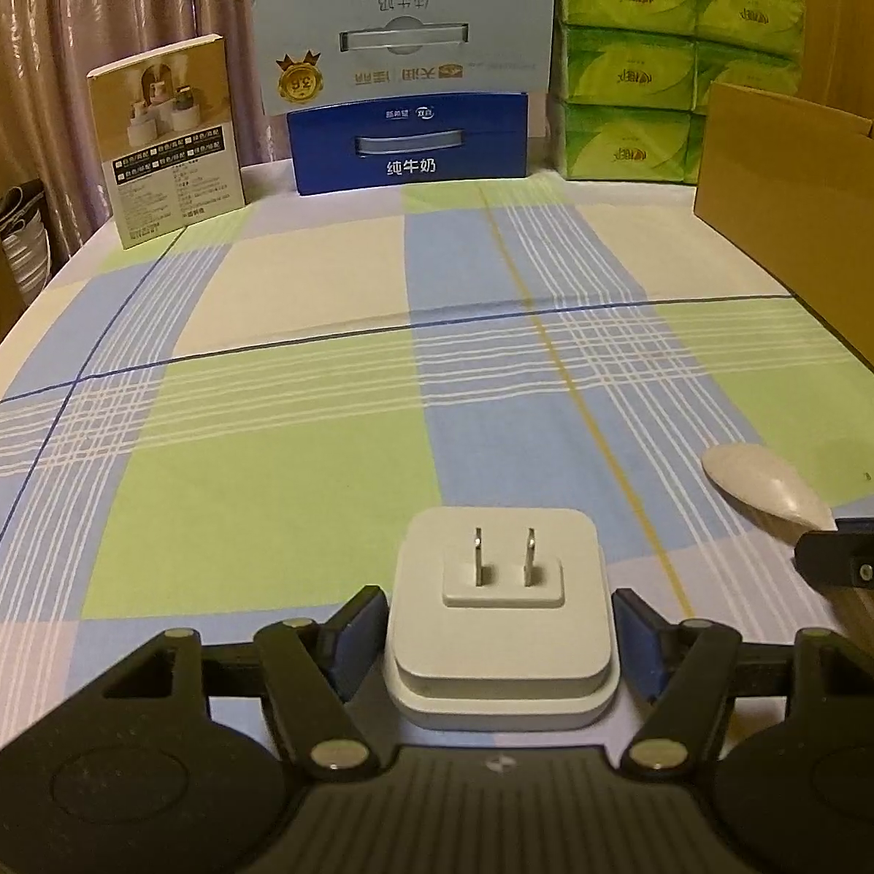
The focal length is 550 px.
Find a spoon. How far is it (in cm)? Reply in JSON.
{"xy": [768, 486], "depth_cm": 18.5}
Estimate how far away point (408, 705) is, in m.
0.12
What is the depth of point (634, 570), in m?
0.18
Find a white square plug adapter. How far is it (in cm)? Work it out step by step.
Location: (501, 621)
Endpoints: (390, 615), (612, 620)
Apparent span = √((612 - 390)² + (620 - 615)²) = 222 px
Actual span ≈ 5.5 cm
Depth = focal length × actual span / apparent span = 550 × 5.5 / 222 = 13.6 cm
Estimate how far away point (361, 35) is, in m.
0.35
